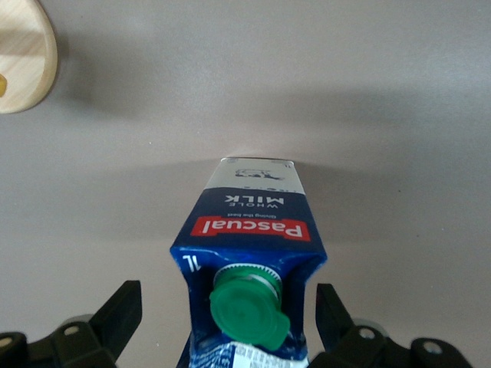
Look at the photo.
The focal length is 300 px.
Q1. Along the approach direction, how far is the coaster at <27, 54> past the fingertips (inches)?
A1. 5.0

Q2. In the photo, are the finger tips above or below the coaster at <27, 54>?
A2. below

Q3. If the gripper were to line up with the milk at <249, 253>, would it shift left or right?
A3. right

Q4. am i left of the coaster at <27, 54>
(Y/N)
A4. N

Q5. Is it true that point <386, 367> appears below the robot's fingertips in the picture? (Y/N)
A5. Y

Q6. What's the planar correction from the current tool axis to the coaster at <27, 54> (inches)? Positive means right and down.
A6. [-7.7, -6.9]

